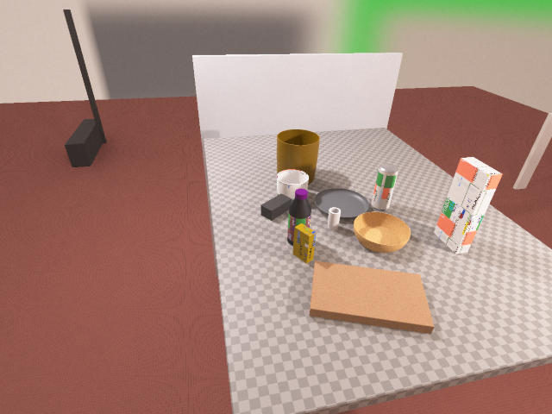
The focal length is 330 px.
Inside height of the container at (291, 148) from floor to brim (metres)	0.14
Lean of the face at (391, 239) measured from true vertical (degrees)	90
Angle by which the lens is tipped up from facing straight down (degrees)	56
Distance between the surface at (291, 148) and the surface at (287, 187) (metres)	0.13
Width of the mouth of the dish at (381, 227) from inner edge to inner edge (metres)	0.14
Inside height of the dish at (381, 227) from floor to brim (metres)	0.04
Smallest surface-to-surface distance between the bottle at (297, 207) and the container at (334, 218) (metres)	0.07
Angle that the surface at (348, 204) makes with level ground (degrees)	0
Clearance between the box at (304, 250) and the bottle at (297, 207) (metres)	0.01
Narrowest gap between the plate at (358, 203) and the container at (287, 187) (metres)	0.03
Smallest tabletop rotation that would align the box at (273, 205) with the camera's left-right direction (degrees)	48
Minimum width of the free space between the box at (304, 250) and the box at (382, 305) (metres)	0.02
